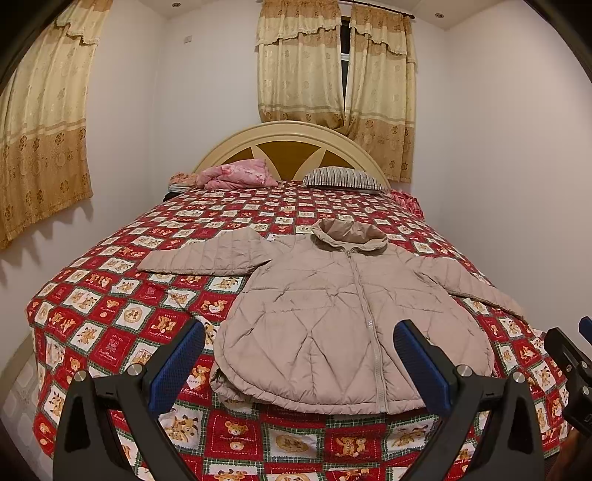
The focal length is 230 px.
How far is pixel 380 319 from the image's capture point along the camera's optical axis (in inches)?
13.93

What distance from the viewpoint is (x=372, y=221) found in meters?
0.998

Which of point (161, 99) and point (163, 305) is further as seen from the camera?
point (161, 99)

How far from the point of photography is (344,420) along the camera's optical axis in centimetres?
23.8

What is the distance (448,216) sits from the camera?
5.962 feet

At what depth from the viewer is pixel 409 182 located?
1853mm

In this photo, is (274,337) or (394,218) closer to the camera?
(274,337)

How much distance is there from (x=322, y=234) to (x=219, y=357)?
1.569 ft

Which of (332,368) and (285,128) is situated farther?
(285,128)

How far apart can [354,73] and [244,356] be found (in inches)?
82.15

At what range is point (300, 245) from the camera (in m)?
0.657

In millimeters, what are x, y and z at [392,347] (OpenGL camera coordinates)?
(141, -142, -302)

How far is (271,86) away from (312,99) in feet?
1.263

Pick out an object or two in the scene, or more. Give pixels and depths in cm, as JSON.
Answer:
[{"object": "cream headboard", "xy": [292, 133], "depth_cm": 171.6}, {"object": "beige quilted hooded jacket", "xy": [333, 318], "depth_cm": 36.3}, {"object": "striped pillow", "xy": [340, 179], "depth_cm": 155.1}, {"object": "red patchwork bear quilt", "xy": [110, 325], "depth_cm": 32.7}, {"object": "pink folded blanket", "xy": [236, 174], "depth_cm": 146.5}]

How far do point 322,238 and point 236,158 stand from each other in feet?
5.091

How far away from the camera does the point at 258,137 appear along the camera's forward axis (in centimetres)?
174.0

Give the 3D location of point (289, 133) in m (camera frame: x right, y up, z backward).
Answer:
(-0.079, 1.015, -1.717)

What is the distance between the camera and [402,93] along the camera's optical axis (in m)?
1.465
